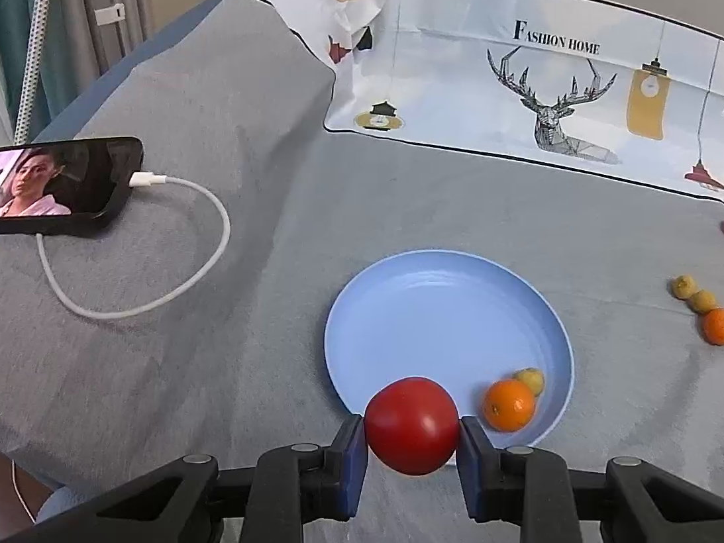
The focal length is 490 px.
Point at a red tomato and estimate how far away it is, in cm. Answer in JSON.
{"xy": [412, 420], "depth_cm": 13.5}
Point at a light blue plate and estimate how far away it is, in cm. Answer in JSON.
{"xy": [452, 318], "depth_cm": 41.6}
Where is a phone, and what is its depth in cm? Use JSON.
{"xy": [62, 187], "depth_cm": 22.9}
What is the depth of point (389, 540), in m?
0.303
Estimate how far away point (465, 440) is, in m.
0.126
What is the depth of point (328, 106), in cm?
52.8
